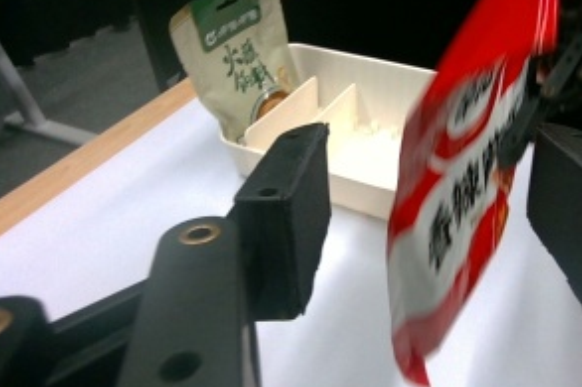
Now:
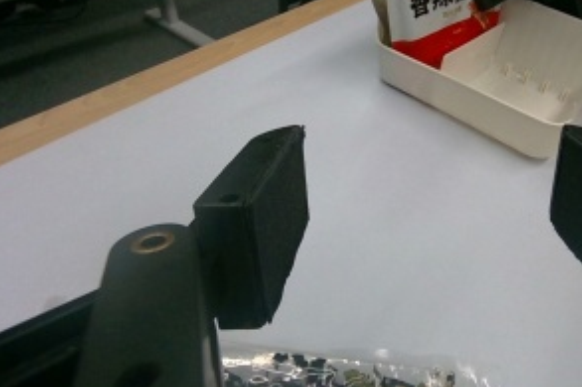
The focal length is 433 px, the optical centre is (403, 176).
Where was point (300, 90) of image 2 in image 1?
[148, 209]
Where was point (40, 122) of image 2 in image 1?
out of view
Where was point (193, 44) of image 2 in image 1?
[71, 144]
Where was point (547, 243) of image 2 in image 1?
hidden
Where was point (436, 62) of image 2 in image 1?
hidden
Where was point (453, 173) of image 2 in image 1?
[329, 266]
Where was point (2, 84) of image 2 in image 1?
out of view
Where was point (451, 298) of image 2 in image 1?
out of view
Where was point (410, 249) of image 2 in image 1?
[287, 379]
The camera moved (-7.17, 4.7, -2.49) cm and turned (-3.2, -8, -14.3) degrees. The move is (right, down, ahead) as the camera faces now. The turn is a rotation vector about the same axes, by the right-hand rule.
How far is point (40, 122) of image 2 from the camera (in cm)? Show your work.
In image 1: out of view, so can't triangulate
Estimated depth ≈ 40.3 cm
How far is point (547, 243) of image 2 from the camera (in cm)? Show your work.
In image 1: hidden, so can't triangulate
Estimated depth ≈ 35.4 cm
